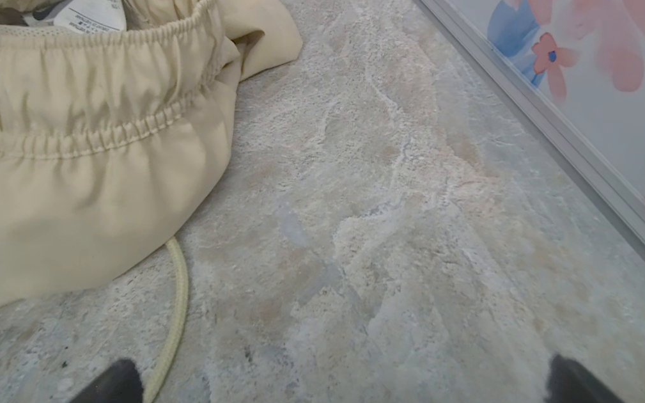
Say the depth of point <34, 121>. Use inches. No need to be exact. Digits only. 7
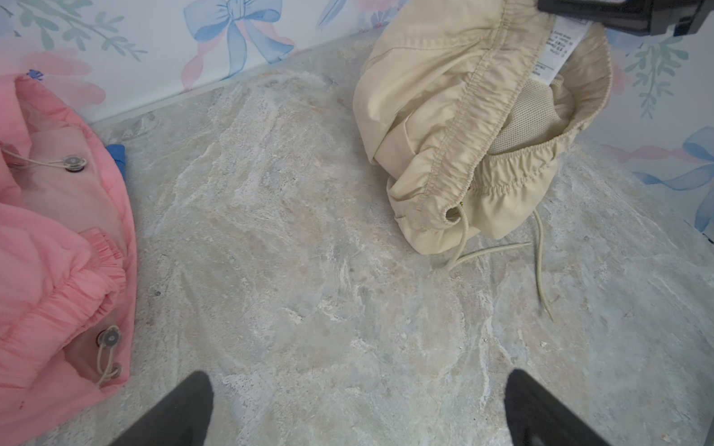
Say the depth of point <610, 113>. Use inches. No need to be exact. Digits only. 22
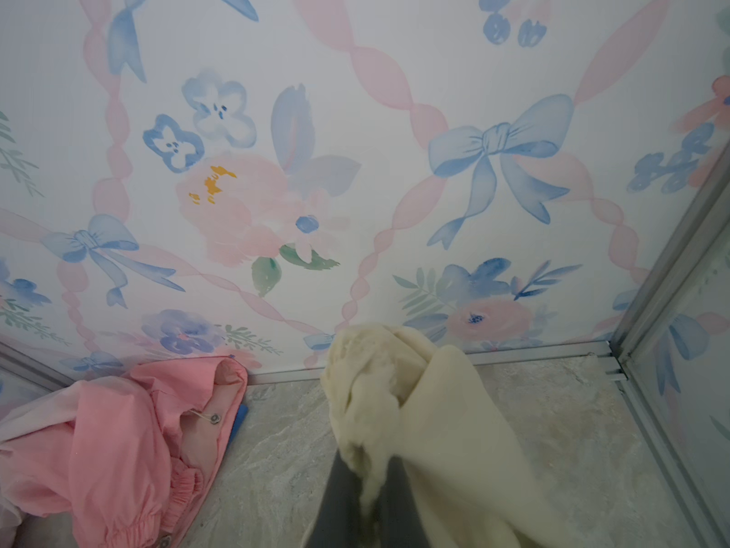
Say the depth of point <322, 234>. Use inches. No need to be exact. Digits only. 16
